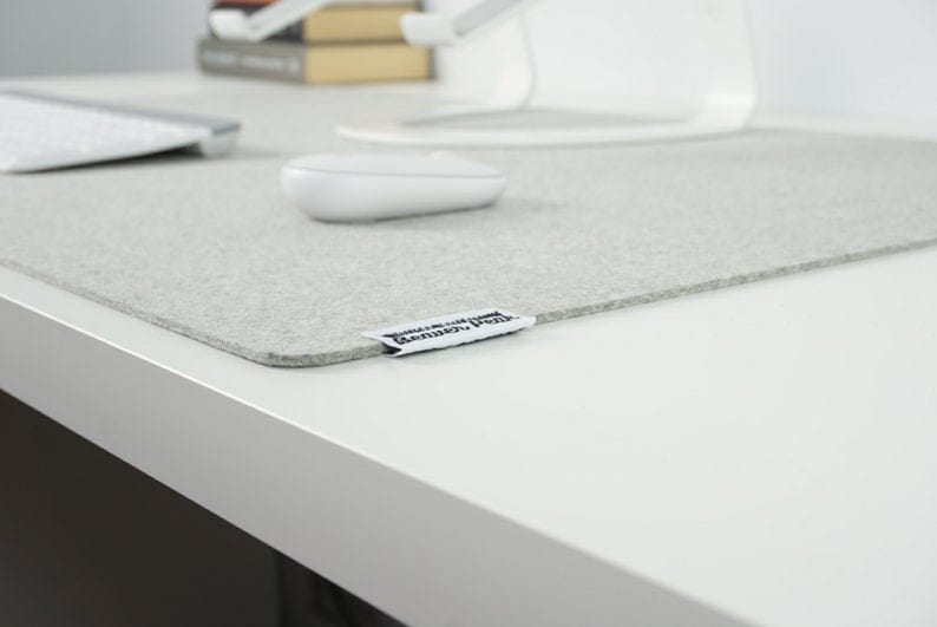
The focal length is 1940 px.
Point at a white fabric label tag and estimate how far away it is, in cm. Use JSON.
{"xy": [449, 331], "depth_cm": 64.3}
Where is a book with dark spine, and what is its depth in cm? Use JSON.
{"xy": [315, 60], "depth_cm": 171.3}
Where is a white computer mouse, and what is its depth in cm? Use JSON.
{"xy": [388, 184], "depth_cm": 82.2}
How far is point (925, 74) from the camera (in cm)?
123.9
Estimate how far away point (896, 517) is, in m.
0.518
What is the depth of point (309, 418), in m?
0.577
